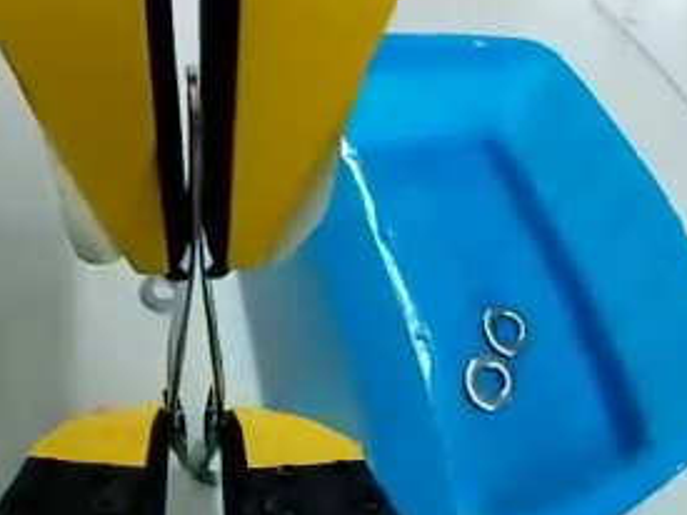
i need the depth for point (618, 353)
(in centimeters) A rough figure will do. It's about 18 cm away.
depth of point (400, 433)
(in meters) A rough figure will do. That's 0.13 m.
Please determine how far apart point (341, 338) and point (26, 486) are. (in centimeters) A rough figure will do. approx 11 cm
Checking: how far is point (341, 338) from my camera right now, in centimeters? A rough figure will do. The depth is 17 cm.
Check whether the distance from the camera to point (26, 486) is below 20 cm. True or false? true
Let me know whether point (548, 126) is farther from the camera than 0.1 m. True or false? true
